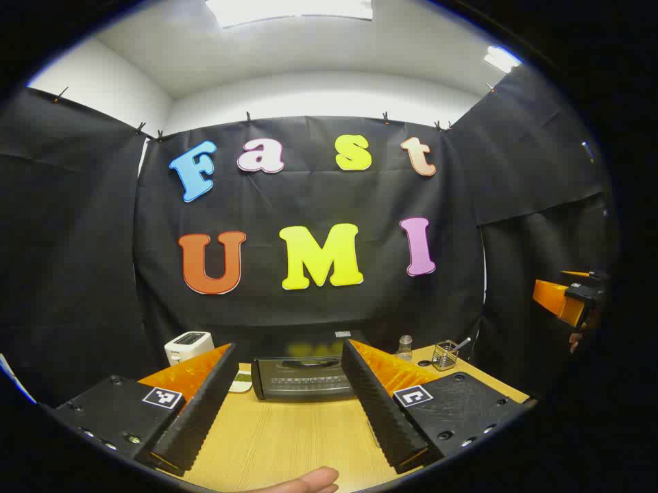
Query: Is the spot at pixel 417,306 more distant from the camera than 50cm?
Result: yes
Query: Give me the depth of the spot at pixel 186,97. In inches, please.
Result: I'd estimate 39.3in.
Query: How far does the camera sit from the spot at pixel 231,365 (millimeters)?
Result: That's 111mm.
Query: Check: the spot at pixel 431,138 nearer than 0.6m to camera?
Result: no
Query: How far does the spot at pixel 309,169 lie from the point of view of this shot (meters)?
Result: Somewhere near 0.968m.
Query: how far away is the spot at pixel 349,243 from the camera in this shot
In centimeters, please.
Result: About 92.9cm from the camera.
